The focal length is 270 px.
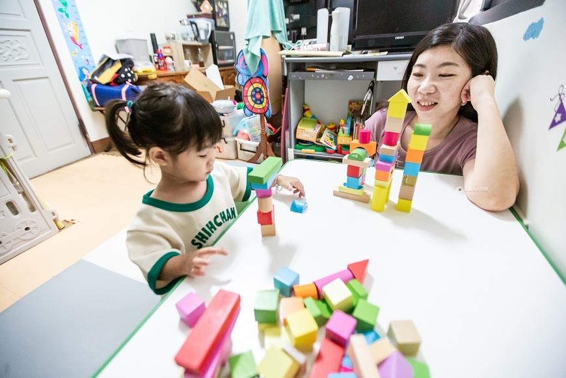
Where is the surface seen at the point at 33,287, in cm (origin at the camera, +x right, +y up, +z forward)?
(-109, -43, 120)

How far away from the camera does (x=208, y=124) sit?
609mm

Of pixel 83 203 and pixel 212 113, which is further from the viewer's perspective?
pixel 83 203

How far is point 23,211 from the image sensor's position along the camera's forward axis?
1.44m

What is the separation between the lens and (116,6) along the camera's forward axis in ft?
8.48

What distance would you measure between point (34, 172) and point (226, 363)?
9.14ft

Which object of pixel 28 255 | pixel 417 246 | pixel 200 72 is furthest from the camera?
pixel 200 72

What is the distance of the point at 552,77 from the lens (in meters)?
0.59

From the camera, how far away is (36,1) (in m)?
2.10

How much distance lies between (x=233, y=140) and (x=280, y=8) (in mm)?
1075

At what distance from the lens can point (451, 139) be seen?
0.87 m

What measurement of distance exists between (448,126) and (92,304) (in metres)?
1.44

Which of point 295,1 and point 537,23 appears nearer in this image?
point 537,23

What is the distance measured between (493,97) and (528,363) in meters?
0.64

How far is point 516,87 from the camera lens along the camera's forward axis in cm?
75

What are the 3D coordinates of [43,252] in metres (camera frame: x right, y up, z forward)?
(-1.25, -0.33, 1.43)

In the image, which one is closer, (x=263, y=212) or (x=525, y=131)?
(x=263, y=212)

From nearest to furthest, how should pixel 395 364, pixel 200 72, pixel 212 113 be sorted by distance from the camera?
pixel 395 364 → pixel 212 113 → pixel 200 72

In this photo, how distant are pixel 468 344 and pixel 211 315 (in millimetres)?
332

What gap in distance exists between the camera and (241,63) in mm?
1927

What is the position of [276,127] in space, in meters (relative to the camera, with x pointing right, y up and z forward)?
(-0.06, 0.54, 2.42)

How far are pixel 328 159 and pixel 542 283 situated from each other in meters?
1.63

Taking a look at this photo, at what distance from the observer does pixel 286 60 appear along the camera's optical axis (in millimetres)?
1758
